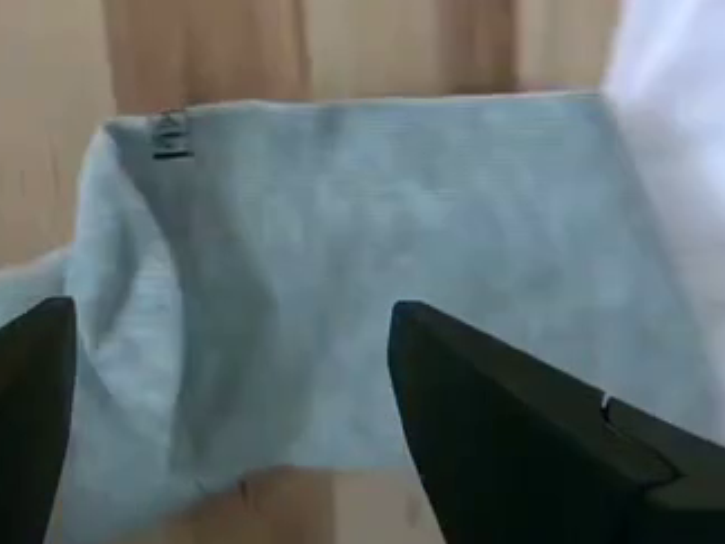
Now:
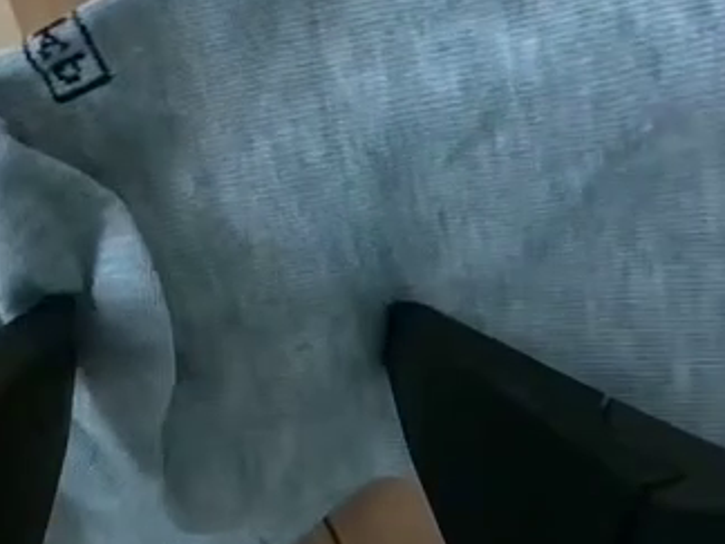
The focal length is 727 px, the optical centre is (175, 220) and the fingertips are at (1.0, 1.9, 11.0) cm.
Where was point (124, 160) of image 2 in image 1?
[179, 211]
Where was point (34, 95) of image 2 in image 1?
[144, 148]
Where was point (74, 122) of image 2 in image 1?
[159, 174]
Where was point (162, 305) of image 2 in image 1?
[181, 317]
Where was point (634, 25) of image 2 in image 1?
[488, 208]
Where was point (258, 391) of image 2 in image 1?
[219, 391]
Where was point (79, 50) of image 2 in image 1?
[181, 131]
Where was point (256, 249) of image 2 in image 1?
[236, 293]
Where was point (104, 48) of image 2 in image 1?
[193, 135]
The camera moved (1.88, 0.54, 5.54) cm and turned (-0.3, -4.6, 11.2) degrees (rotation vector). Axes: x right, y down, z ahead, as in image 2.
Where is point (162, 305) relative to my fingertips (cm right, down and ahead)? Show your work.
Match in image 1: (181, 317)
Lens distortion: small
With the camera's turn undone = (181, 317) rotated by (0.3, 4.6, -11.2) degrees = (258, 305)
Disparity in x = 258 - 162 = 96 px
Pixels from centre = 258 - 175 = 83 px
Depth = (focal length * move right - pixels from centre * move ahead) / disparity = (727 * 1.88 - 83 * 5.54) / 96 = (1366.76 - 459.82) / 96 = 906.94 / 96 = 9.4 cm
Right of the camera = (x - centre x) * depth / focal length = (162 - 175) * 9.4 / 727 = -0.2 cm
Down from the camera = (y - centre y) * depth / focal length = (305 - 220) * 9.4 / 727 = 1.1 cm
From the fingertips = (right, down, depth) - fingertips = (-0.2, 1.1, 9.4) - (1.0, 1.9, 11.0) = (-1.2, -0.8, -1.6) cm
Is that point where the fingertips would close? maybe
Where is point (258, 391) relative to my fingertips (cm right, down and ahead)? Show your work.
Match in image 1: (219, 391)
Lens distortion: small
With the camera's turn undone = (219, 391) rotated by (0.3, 4.6, -11.2) degrees = (310, 371)
Disparity in x = 310 - 258 = 52 px
Pixels from centre = 310 - 175 = 135 px
Depth = (focal length * move right - pixels from centre * move ahead) / disparity = (727 * 1.88 - 135 * 5.54) / 52 = (1366.76 - 747.9) / 52 = 618.86 / 52 = 11.9 cm
Right of the camera = (x - centre x) * depth / focal length = (258 - 175) * 11.9 / 727 = 1.4 cm
Down from the camera = (y - centre y) * depth / focal length = (391 - 220) * 11.9 / 727 = 2.8 cm
From the fingertips = (right, down, depth) - fingertips = (1.4, 2.8, 11.9) - (1.0, 1.9, 11.0) = (0.4, 0.9, 0.9) cm
Is that point where the fingertips would close? maybe
